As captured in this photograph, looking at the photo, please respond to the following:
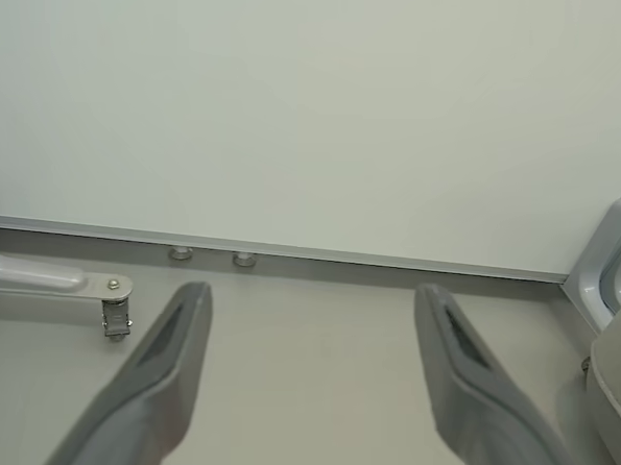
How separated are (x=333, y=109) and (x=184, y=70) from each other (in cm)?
20.5

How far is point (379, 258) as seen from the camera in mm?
875

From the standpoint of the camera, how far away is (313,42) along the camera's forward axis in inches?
27.01

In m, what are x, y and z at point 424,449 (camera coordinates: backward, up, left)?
(-0.650, -0.292, -0.155)

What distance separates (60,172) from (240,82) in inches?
11.65

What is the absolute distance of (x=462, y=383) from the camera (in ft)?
0.29

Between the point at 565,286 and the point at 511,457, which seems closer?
the point at 511,457

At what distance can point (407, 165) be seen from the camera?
788 millimetres

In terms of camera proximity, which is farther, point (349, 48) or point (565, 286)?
point (565, 286)

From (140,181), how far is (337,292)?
1.262ft

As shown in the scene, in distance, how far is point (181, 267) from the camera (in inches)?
35.09

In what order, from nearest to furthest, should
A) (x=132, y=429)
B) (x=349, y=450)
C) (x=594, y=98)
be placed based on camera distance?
(x=132, y=429)
(x=349, y=450)
(x=594, y=98)

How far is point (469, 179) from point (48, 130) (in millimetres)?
619

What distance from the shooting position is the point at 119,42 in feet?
2.17

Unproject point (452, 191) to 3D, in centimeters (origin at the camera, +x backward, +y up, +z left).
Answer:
(-81.8, 6.4, -22.4)

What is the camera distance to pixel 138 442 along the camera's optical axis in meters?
0.07

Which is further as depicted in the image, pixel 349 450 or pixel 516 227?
pixel 516 227

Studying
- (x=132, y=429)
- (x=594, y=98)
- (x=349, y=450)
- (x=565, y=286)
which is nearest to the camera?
(x=132, y=429)

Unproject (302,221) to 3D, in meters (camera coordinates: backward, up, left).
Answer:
(-0.823, 0.017, 0.012)

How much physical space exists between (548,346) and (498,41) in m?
0.51

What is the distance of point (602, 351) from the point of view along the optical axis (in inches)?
26.04

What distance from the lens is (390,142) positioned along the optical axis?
2.513ft

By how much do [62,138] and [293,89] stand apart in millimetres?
329
